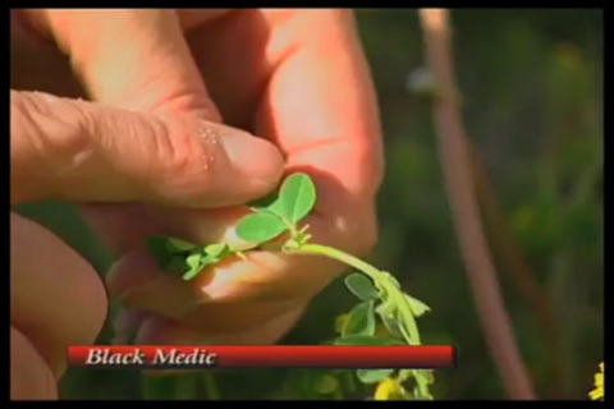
1. What depth would a depth sensor at the camera report for the brown stick at 471,208?
A. 0.463 metres
B. 0.211 metres
C. 2.234 metres
D. 1.017 metres
A
